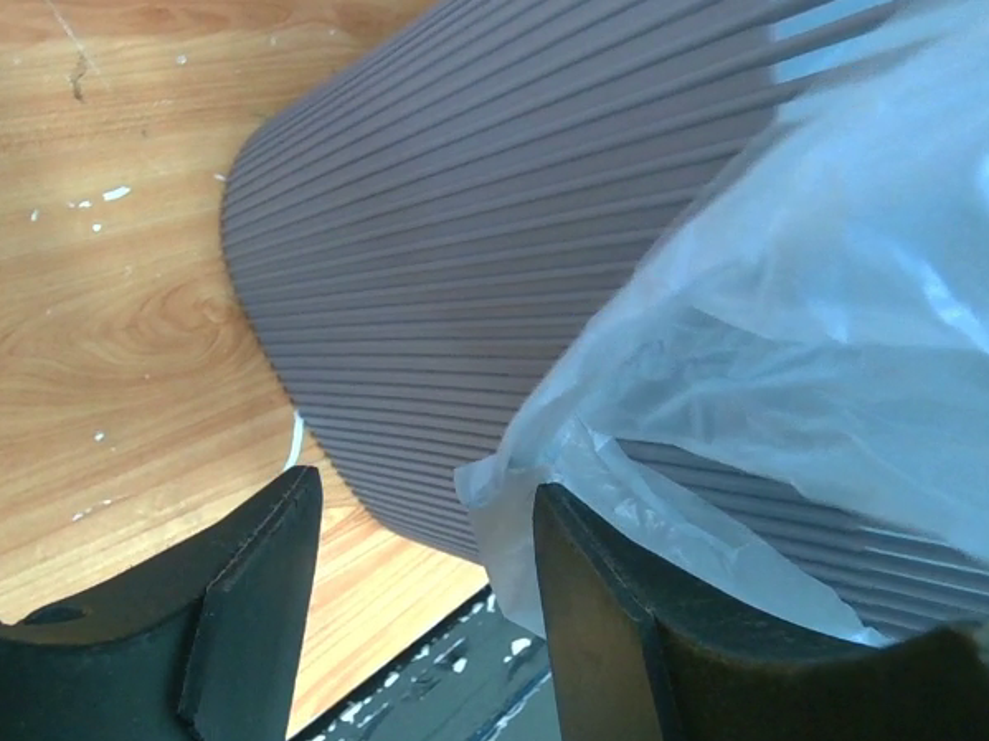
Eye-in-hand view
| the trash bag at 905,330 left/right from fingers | right: 0.070 meters |
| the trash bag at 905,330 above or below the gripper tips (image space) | above |
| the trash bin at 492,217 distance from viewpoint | 0.154 meters |
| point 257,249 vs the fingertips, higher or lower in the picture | higher |
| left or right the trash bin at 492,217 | right |
